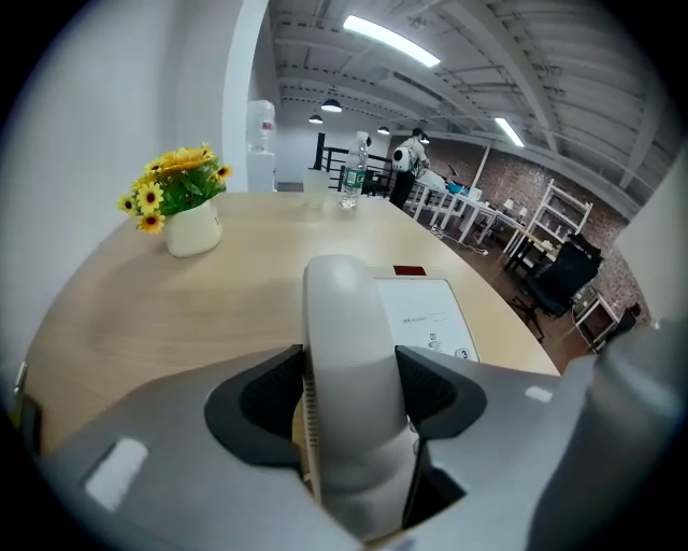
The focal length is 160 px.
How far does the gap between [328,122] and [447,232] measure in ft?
15.19

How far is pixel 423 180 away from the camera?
8.333 feet

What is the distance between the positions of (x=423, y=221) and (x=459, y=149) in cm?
299.0

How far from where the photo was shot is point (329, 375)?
7.1cm

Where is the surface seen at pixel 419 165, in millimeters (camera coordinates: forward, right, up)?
(2314, 1236, 1792)

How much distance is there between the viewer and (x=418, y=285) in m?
0.15

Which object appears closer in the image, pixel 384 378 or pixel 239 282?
pixel 384 378

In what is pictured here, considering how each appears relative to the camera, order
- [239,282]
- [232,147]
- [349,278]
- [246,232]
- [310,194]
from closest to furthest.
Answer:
[349,278] → [239,282] → [246,232] → [310,194] → [232,147]

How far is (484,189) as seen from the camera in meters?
3.23

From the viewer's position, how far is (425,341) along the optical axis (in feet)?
0.39

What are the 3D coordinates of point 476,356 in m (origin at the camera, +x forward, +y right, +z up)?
(0.116, 0.121, -0.079)

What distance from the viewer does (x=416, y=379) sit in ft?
0.21

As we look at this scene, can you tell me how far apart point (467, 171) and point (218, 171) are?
18.031 ft

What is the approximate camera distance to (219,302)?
168 millimetres

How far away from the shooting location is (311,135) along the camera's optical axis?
12.999ft

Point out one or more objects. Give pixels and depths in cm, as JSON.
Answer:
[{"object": "handset", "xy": [343, 324], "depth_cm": 8.8}]

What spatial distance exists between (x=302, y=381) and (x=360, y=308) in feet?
0.18

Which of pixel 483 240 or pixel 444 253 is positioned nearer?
pixel 444 253
